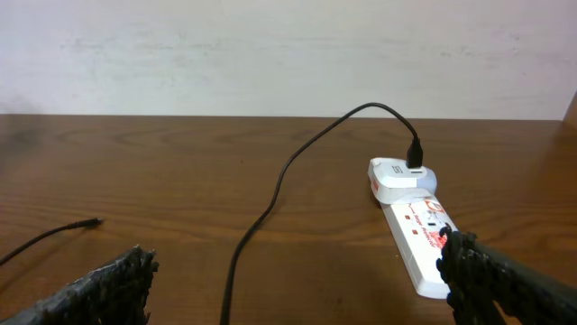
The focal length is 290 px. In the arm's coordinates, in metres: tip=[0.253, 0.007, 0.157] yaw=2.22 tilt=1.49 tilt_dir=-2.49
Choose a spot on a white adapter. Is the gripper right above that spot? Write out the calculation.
White adapter: pixel (403, 188)
Spot straight below the gripper: below the image
Offset right in the image ≈ 0.131 m
Offset up in the image ≈ 0.204 m
Image right, in the arm's axes = (cos(yaw), sin(yaw)) = (cos(2.22), sin(2.22)) = (-0.605, 0.797)
Image up, in the arm's axes = (-sin(yaw), cos(yaw)) = (-0.797, -0.605)
Move = offset right × image right + offset up × image up = 0.131 × (-0.605, 0.797) + 0.204 × (-0.797, -0.605) = (-0.242, -0.019) m
Target = tip + move = (0.253, 0.007) + (-0.242, -0.019) = (0.011, -0.012) m
Length of the move = √((-0.242)² + (-0.019)²) = 0.243 m
Lined up (within 0.02 m)? 0.243 ≥ 0.02, so no
